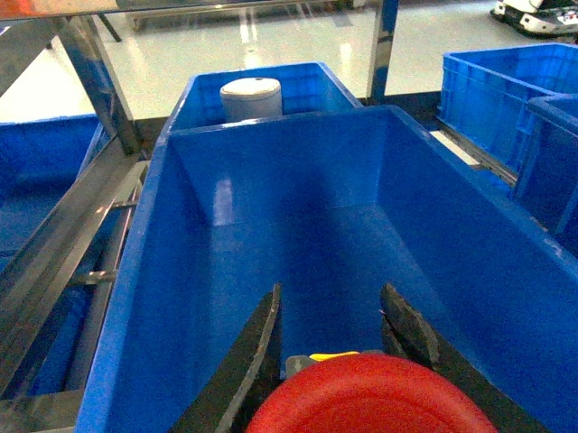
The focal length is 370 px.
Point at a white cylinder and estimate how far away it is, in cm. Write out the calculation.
Position in the image: (251, 98)
Opposite edges: (222, 102), (281, 94)
Span in the image = √((281 - 222)² + (102 - 94)²) = 60 px
True span ≈ 13.8 cm
Distance = focal length · true span / span in the image = 370 · 13.8 / 60 = 85.1 cm
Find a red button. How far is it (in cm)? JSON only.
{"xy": [370, 397], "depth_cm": 6.1}
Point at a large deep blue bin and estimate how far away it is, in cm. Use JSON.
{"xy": [136, 299], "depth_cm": 27.9}
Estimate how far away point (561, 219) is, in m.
0.53
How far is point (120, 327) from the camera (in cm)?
24.7
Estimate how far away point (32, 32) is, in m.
0.64
